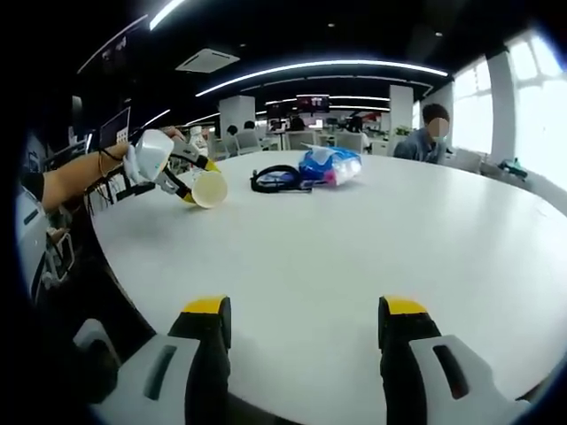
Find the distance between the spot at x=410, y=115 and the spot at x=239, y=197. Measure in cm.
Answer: Close to 603 centimeters.
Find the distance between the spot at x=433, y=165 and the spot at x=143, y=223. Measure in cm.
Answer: Close to 135 centimeters.
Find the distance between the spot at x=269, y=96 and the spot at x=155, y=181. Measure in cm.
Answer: Close to 567 centimeters.
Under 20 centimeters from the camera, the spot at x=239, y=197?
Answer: No.
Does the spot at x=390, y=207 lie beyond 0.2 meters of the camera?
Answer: Yes.
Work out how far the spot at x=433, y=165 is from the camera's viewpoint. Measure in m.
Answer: Maybe 0.90 meters.
